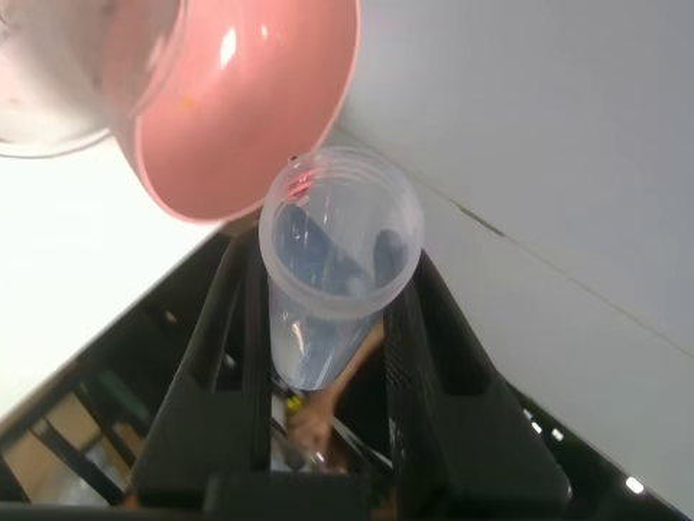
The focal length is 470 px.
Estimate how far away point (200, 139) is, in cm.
29.7
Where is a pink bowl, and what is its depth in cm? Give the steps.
Location: (240, 113)
Opposite edges: (178, 61), (323, 138)
Apparent size = √((323 − 178)² + (138 − 61)²) = 164 px
Physical size ≈ 9.8 cm
Distance from the camera = focal length × physical size / apparent size = 470 × 9.8 / 164 = 28.1 cm
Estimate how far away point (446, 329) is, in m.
0.090
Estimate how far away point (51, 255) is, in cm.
29.5
